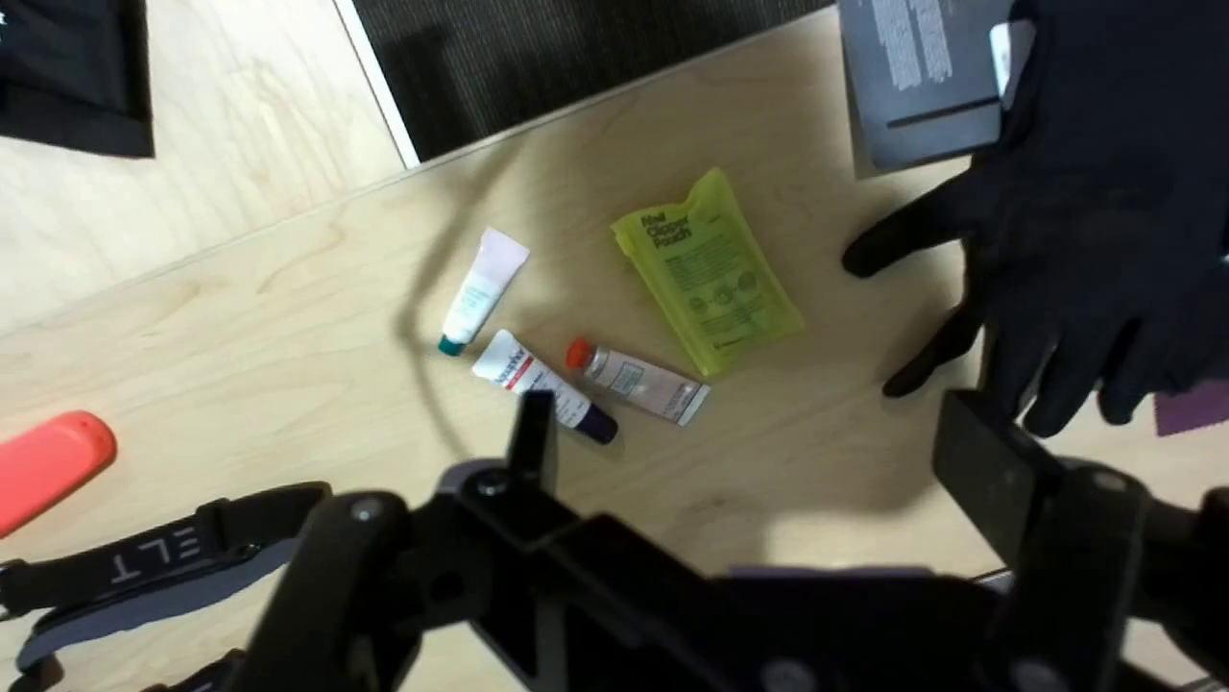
Query: Before I go further, how long is the yellow pouch in cm?
Result: 9.2
Query: The yellow pouch — how wide is it in reality in cm?
Result: 5.8
Query: Distance, the red-capped tube near (639, 381) to the white tube near (486, 288) in cm?
Result: 9.4
